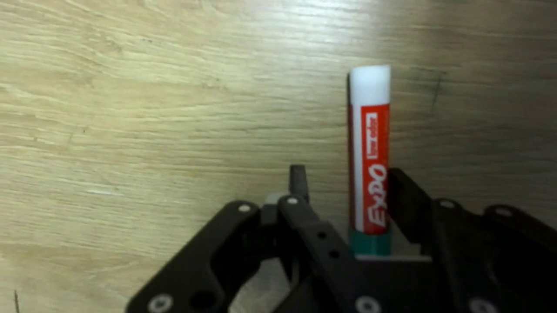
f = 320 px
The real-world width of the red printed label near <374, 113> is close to 0.5 inches.
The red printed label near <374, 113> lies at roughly 6.1 inches from the camera.
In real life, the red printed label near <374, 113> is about 2.7 inches long.
